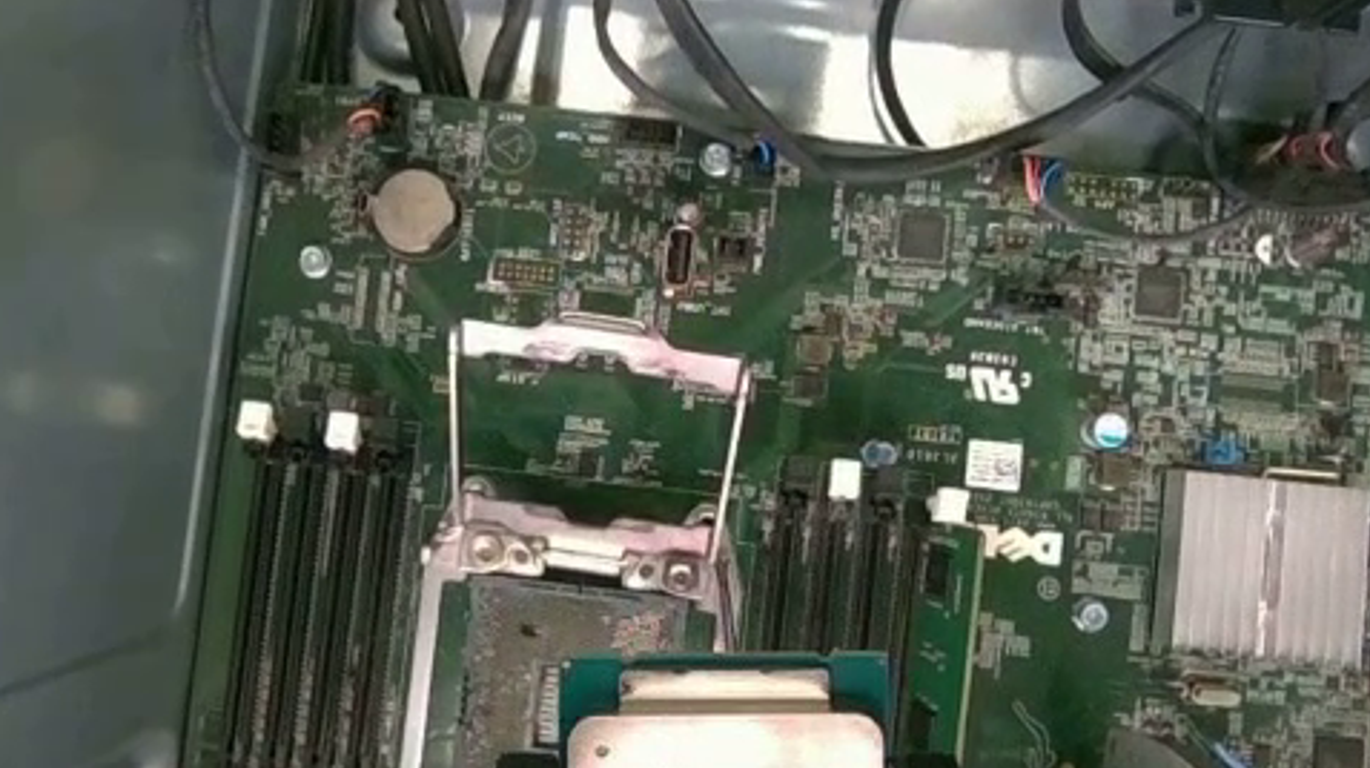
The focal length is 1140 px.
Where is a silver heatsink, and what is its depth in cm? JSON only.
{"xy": [1262, 557], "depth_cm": 25.8}
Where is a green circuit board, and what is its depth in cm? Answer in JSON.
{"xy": [938, 336], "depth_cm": 27.4}
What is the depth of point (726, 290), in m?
0.276
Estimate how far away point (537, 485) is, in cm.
27.3
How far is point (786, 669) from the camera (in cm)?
16.0
